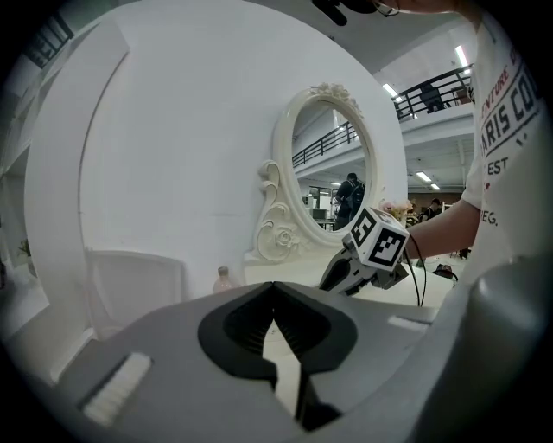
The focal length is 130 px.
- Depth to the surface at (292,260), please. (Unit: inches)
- about 17.2 in
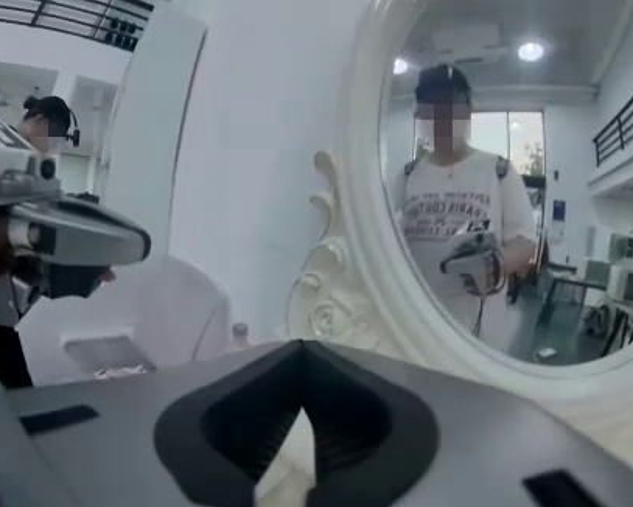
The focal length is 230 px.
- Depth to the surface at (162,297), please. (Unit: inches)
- about 28.6 in
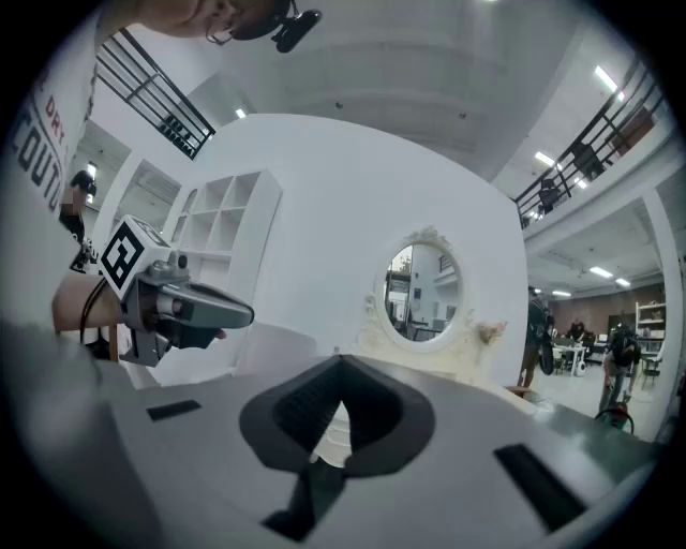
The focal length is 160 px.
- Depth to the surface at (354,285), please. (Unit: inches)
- about 37.1 in
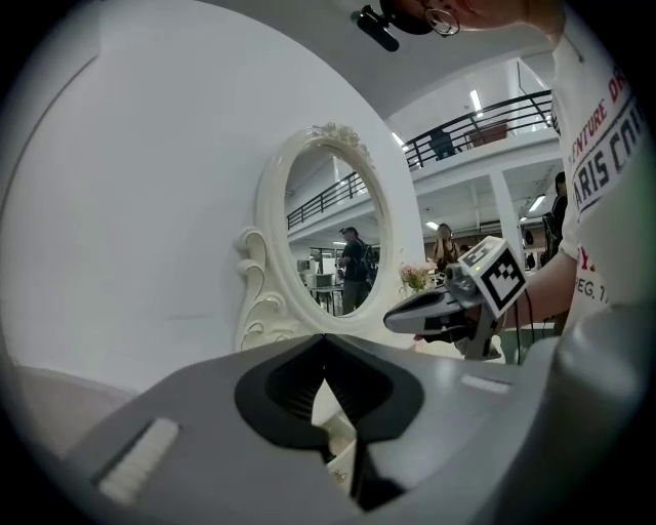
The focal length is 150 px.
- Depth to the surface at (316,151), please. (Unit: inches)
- about 16.8 in
